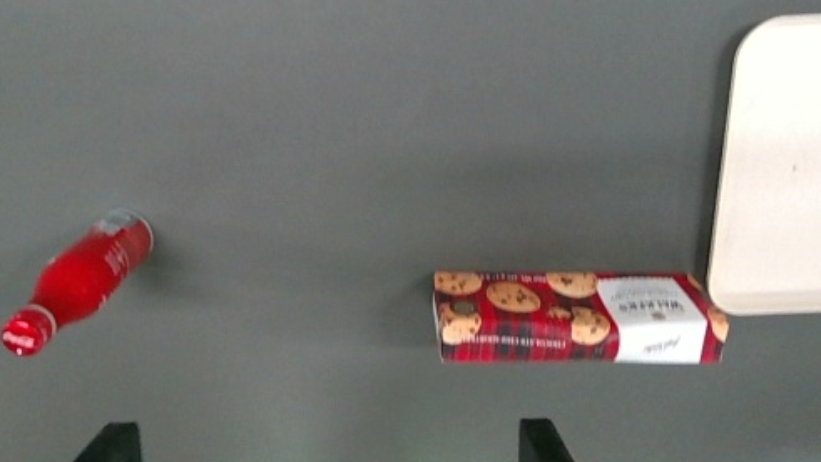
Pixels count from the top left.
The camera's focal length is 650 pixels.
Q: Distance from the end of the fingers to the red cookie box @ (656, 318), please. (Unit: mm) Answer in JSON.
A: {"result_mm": 449}
